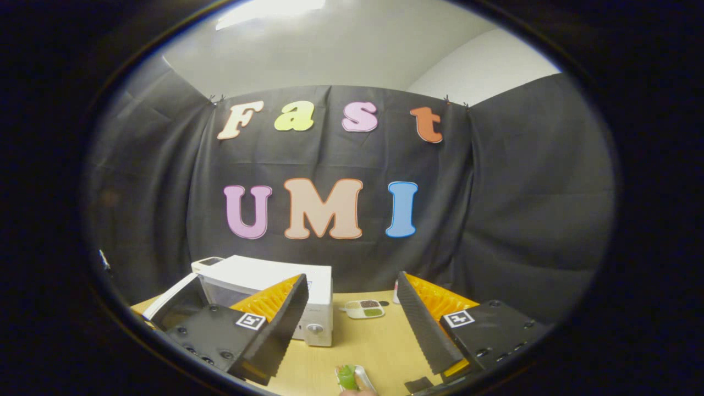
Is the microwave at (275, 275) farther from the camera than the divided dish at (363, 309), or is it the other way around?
The divided dish.
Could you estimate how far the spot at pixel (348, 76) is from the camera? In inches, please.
64.5 in.
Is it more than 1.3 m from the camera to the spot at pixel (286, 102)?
No.
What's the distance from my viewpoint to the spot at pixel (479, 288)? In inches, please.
26.3 in.
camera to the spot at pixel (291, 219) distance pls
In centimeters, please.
81.1 cm.
